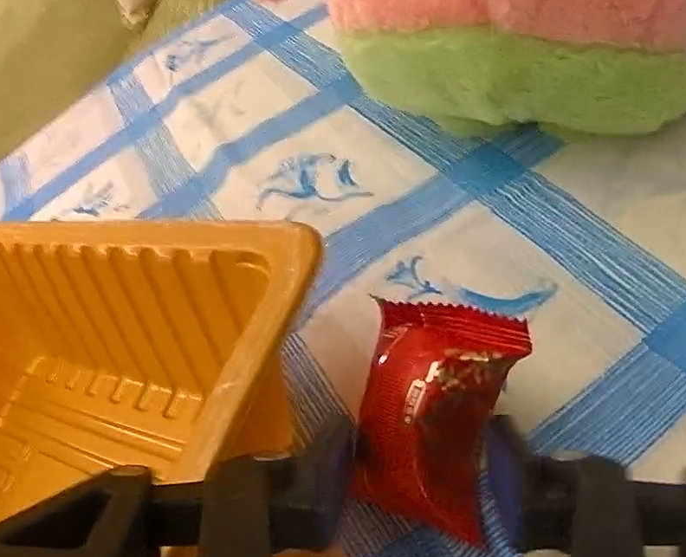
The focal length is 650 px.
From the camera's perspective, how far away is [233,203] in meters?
0.306

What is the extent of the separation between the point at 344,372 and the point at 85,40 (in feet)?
3.740

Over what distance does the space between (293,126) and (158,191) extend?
0.083 m

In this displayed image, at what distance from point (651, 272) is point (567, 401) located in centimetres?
5.5

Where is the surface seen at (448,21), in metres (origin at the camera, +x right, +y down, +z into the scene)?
(0.033, -0.083, 0.195)

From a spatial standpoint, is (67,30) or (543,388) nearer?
(543,388)

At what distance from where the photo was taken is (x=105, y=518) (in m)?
0.083

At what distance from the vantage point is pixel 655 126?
219 mm

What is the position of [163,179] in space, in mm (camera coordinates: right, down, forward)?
(-102, -55, 353)

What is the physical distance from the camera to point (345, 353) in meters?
0.221

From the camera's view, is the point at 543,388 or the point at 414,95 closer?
the point at 543,388

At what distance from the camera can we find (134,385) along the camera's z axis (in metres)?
0.252

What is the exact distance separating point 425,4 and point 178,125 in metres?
0.233

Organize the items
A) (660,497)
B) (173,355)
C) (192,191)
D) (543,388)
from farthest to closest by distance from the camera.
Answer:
(192,191)
(173,355)
(543,388)
(660,497)

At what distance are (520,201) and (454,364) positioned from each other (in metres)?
0.104

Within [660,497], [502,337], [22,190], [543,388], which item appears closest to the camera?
[660,497]

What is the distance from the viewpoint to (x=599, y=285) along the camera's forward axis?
0.653ft

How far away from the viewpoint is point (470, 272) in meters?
0.223

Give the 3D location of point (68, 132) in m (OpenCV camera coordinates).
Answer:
(-0.215, -0.110, 0.460)

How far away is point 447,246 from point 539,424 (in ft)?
0.269

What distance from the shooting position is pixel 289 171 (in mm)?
305

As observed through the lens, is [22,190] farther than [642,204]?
Yes

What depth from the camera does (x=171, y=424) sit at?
23.2cm
